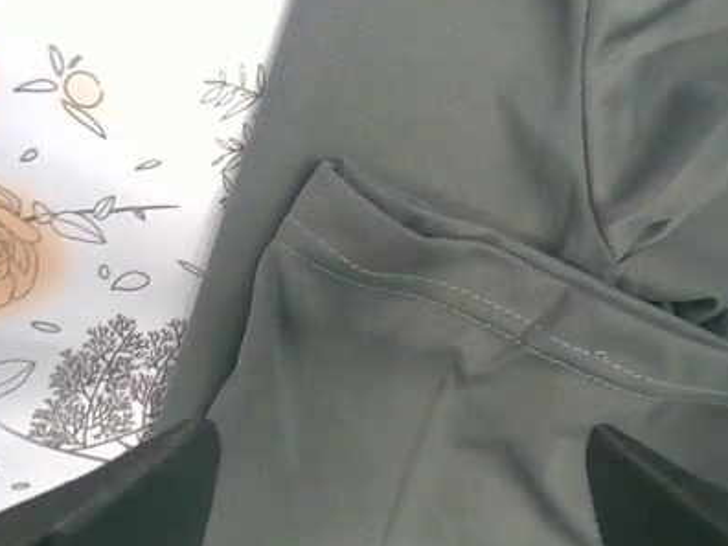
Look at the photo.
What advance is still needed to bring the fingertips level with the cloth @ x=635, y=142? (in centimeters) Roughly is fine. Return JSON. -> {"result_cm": 9}
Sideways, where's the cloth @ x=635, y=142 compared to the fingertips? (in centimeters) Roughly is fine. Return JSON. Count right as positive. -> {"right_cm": 7}
